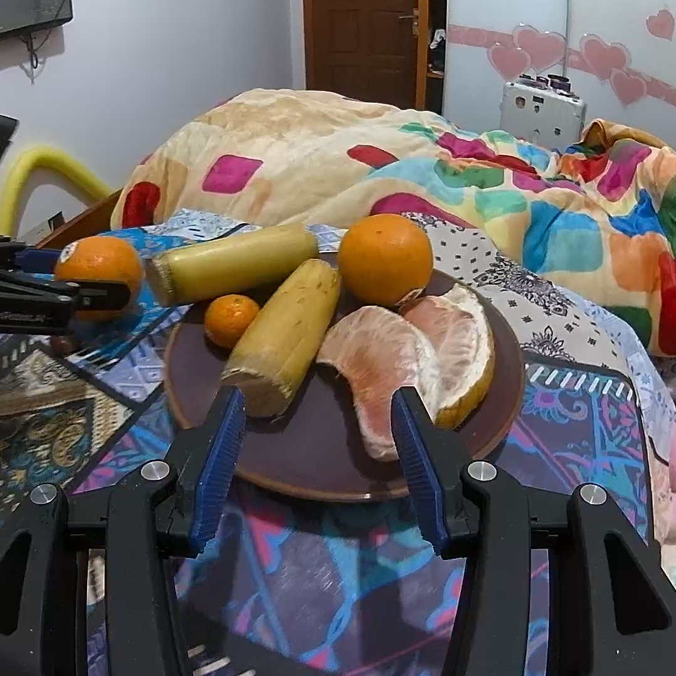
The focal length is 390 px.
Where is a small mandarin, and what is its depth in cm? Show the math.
Pixel: (231, 320)
Edges: (210, 341), (243, 295)
Size in the image = √((243 - 210)² + (341 - 295)²) = 57 px
Physical size ≈ 3.3 cm
Depth = focal length · physical size / size in the image = 390 · 3.3 / 57 = 22.6 cm
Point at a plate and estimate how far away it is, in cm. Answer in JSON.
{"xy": [504, 389], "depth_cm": 17.3}
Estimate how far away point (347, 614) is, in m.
0.111
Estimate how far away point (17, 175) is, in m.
0.918
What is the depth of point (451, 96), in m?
1.700
